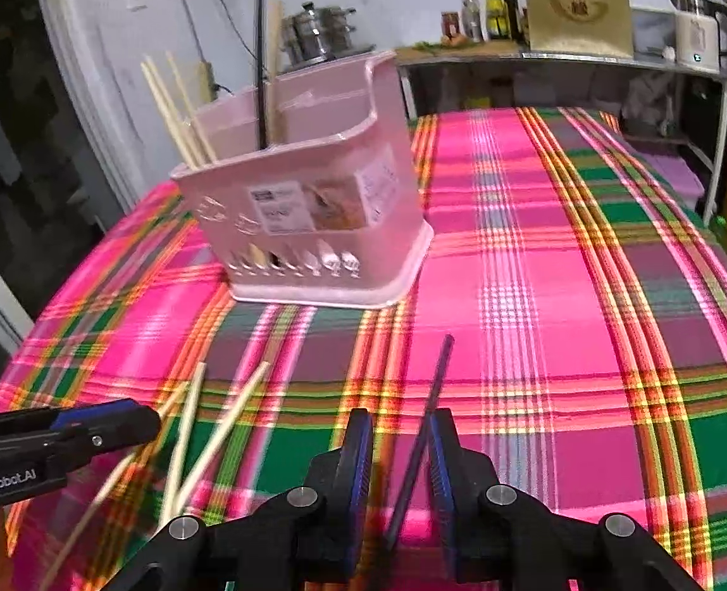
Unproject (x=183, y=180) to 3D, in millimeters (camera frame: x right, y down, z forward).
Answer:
(-119, -76, 228)

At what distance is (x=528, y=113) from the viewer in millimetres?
475

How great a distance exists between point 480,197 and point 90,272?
0.52 meters

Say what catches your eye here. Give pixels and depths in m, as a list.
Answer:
- pink utensil basket [305, 215]: 0.215 m
- table [590, 311]: 0.191 m
- counter [559, 57]: 0.804 m
- dark chopstick [432, 398]: 0.181 m

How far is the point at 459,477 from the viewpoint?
0.08 metres

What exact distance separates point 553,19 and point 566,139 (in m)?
0.74

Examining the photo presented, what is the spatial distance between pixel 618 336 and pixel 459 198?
18.7 cm

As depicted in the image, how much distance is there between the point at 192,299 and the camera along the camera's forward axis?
31.3 cm

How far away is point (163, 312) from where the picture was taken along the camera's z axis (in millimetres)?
312

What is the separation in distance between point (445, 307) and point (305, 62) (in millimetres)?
1213

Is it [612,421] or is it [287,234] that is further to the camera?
[287,234]

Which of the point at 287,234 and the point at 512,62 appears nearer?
the point at 287,234

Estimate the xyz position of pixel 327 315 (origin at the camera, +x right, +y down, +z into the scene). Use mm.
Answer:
(-23, 12, 248)

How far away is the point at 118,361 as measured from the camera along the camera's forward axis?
0.921 ft

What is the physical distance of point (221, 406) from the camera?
214mm

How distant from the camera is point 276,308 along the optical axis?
269 millimetres

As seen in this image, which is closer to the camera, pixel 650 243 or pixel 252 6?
pixel 650 243

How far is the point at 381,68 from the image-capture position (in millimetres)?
191
